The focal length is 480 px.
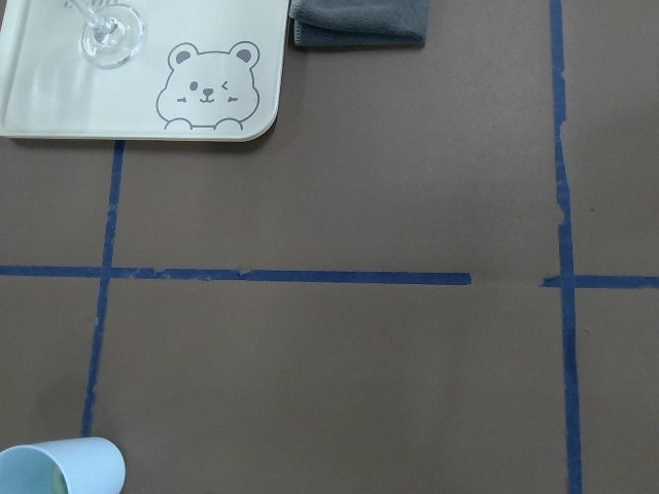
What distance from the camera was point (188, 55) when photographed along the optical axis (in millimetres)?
462

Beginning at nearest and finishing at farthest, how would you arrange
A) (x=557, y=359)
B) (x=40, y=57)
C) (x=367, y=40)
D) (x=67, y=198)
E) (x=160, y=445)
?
(x=557, y=359)
(x=160, y=445)
(x=367, y=40)
(x=67, y=198)
(x=40, y=57)

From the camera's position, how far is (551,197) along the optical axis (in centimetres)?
38.3

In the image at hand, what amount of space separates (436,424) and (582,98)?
0.954ft

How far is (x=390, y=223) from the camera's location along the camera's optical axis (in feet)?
1.315

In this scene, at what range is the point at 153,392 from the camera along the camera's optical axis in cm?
40.8

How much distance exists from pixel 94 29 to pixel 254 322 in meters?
0.329

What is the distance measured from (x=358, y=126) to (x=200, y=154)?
149mm

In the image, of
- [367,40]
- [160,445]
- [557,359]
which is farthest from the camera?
[367,40]

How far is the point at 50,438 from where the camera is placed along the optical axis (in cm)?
41.6

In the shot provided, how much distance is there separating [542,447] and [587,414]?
0.041 metres

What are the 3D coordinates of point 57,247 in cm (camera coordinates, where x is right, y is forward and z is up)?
(-25.8, 44.9, -0.2)

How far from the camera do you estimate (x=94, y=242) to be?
44.4 cm

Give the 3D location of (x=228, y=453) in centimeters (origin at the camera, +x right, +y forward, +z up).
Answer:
(-8.4, 38.9, -17.0)

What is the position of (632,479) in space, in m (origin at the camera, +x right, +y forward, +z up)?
(0.216, 0.338, -0.167)

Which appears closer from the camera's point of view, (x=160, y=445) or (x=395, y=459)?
(x=395, y=459)

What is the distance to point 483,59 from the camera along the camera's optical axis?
414 millimetres

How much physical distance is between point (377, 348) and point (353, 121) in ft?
0.648

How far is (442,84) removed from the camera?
1.363 feet

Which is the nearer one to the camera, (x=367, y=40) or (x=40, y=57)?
(x=367, y=40)

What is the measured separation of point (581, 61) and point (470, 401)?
29.6 cm

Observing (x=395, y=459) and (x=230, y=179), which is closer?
(x=395, y=459)

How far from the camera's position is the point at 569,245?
1.227 feet
